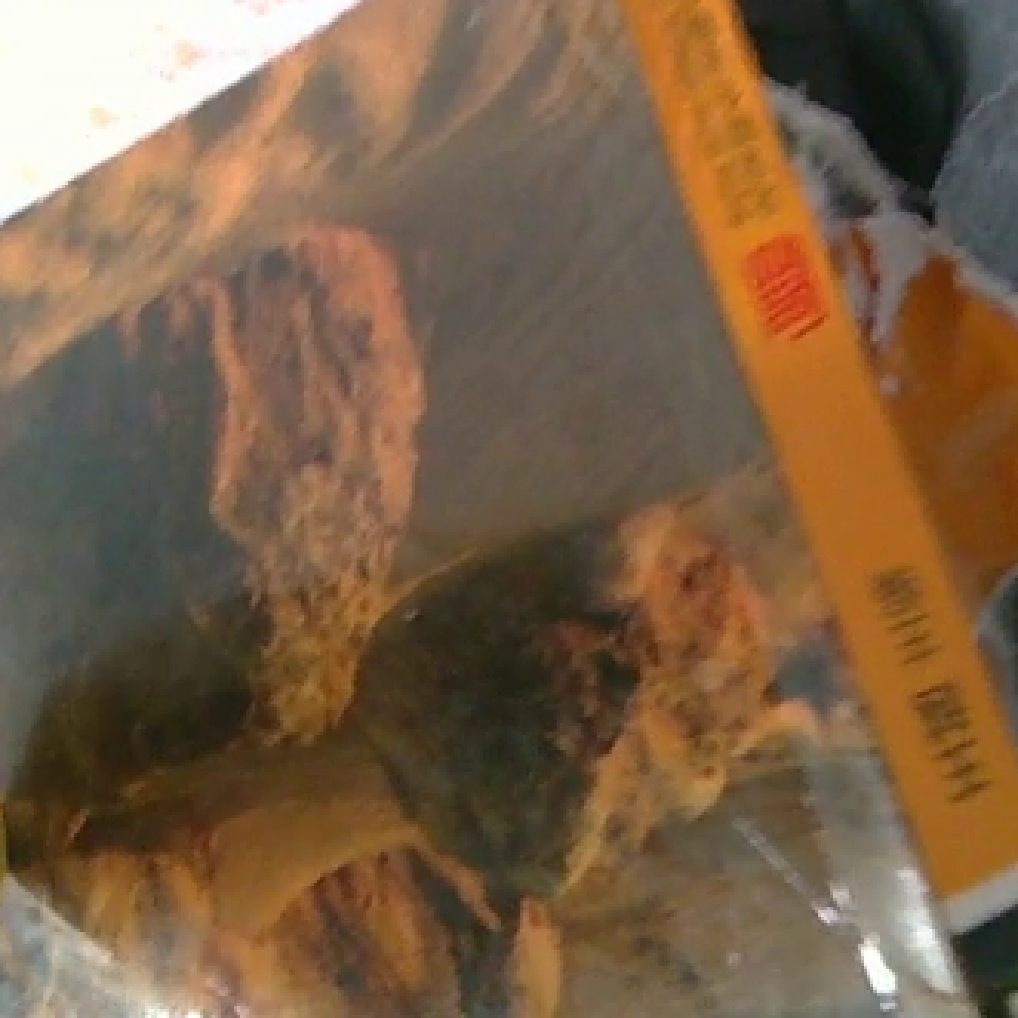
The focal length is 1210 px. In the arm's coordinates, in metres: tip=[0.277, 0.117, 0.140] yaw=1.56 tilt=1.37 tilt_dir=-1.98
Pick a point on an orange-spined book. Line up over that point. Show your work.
Orange-spined book: at (524, 632)
Where the gripper would land: (601, 795)
Offset right in the image ≈ 0.006 m, ignoring height (the point only appears left of the landing spot because of the viewpoint)
Offset up in the image ≈ 0.016 m
Image right, in the arm's axes = (cos(yaw), sin(yaw)) = (cos(1.56), sin(1.56)) = (0.011, 1.000)
Image up, in the arm's axes = (-sin(yaw), cos(yaw)) = (-1.000, 0.011)
Move = offset right · image right + offset up · image up = 0.006 · (0.011, 1.000) + 0.016 · (-1.000, 0.011) = (-0.016, 0.006) m
New position = tip + move = (0.277, 0.117) + (-0.016, 0.006) = (0.261, 0.123) m
Length of the move = √((-0.016)² + 0.006²) = 0.017 m
Lined up before the move (within 0.02 m)? 0.017 < 0.02, so yes
